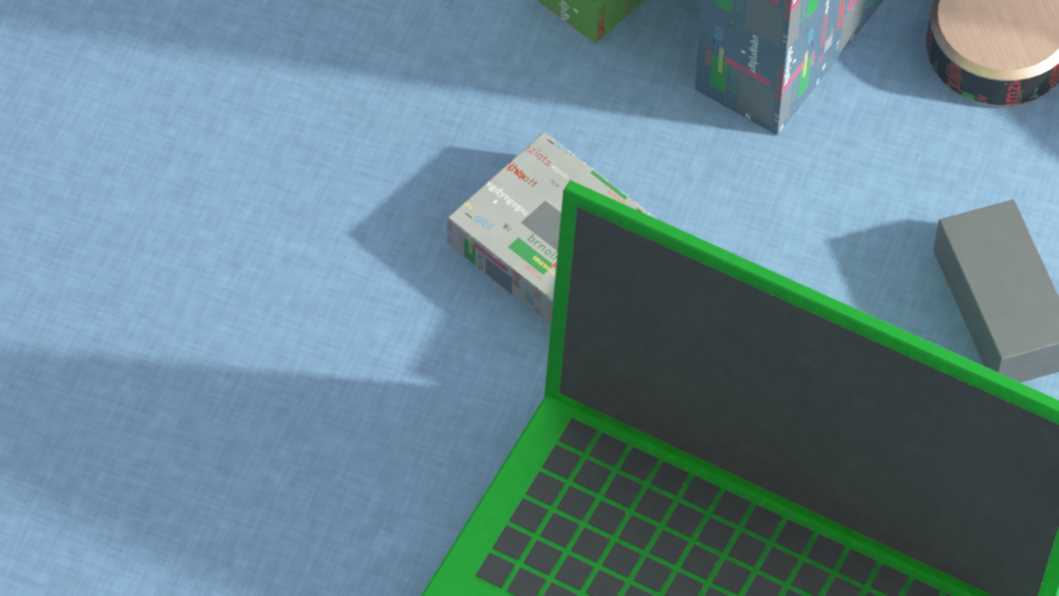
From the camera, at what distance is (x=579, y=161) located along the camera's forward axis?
7.003 ft

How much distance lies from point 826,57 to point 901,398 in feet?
1.095

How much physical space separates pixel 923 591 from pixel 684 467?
0.148 meters

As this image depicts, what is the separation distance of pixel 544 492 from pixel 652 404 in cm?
7.7

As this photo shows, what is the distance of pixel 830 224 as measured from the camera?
214.6cm

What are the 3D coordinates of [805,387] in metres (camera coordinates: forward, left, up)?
(1.945, -0.144, -0.047)

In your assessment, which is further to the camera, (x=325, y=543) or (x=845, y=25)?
(x=845, y=25)

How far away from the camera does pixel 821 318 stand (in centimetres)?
189.4

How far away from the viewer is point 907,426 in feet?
6.317

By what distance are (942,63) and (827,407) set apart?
0.315 m

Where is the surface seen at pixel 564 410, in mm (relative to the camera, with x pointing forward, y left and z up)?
(2067, -19, -62)

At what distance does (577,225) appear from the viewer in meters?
1.940

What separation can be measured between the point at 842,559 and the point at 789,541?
30 mm

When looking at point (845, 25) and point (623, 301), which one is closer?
point (623, 301)

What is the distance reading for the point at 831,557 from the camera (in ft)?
6.623

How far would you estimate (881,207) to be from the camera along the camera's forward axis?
215.2 centimetres

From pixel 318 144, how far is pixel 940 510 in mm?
446

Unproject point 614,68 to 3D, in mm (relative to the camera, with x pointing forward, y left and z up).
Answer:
(2203, -50, 135)

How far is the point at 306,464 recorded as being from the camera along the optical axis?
2.063 metres

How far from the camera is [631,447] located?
2.055 metres
